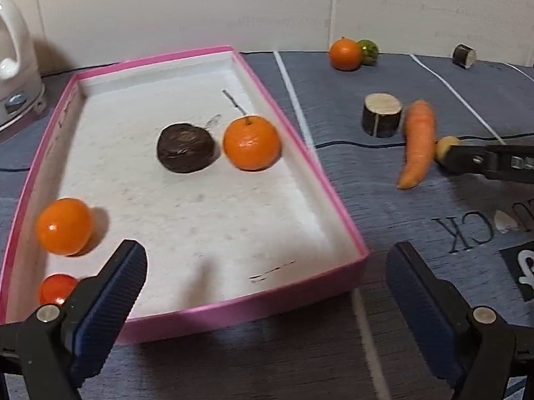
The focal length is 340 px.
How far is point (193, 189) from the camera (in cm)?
22.4
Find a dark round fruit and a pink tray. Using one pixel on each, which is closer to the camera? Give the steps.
Dark round fruit: at (185, 147), depth ≈ 22.7 cm
Pink tray: at (181, 318), depth ≈ 12.7 cm
Compare the depths: 12.7 < 22.7
Answer: pink tray
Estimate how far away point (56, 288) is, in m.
0.13
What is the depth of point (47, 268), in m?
0.17
